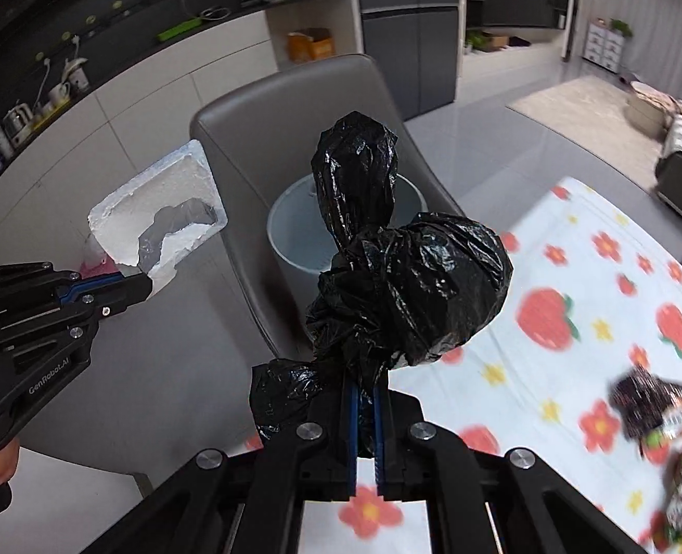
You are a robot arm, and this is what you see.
Estimate how far from the lens the spot at pixel (555, 116) is. (Unit: feet) Roughly 6.2 feet from the viewpoint.
How far away does the spot at pixel (586, 279) sit from the point where this was shot, in feet? Roughly 1.0 feet.
Please report the distance between the lens and the spot at pixel (412, 76). (Unit: feet) Approximately 5.5 feet.
